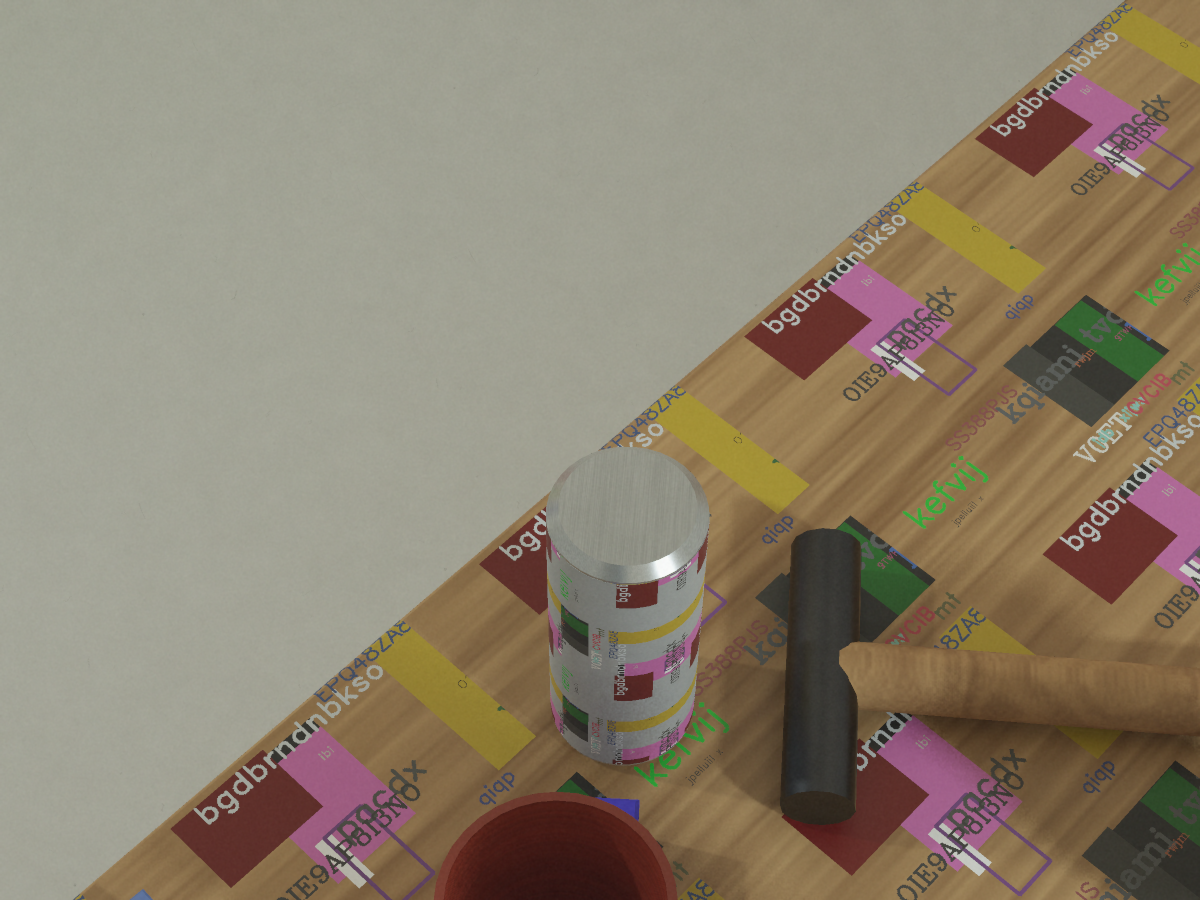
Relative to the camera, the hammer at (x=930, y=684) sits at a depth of 806 mm.
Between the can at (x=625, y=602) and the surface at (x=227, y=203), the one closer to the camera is the can at (x=625, y=602).
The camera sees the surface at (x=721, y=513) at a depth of 876 mm.
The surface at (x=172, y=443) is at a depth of 1946 mm.
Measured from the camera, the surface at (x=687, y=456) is 892 mm away.
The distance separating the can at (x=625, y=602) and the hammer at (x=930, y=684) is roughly 149 mm.
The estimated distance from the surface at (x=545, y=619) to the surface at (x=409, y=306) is 1214 mm.
